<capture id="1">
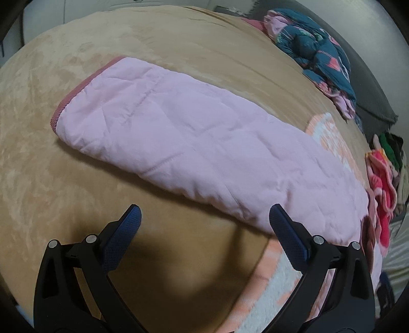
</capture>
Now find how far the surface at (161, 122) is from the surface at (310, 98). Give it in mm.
564 mm
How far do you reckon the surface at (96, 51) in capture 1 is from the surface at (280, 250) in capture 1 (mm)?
417 mm
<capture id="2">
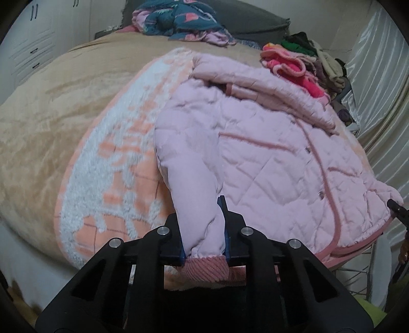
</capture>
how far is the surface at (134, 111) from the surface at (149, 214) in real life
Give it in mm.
185 mm
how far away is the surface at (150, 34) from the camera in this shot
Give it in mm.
950 mm
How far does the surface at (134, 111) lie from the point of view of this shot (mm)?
250 mm
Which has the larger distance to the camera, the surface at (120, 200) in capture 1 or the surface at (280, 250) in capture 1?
the surface at (280, 250) in capture 1
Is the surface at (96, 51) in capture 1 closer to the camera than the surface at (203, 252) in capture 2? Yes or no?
no
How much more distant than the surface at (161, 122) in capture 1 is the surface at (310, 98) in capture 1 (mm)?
314 mm
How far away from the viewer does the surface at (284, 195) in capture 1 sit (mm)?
135 mm
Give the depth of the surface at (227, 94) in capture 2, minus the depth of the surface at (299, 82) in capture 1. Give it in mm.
-172 mm
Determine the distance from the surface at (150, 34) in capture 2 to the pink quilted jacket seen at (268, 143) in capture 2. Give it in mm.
1397 mm
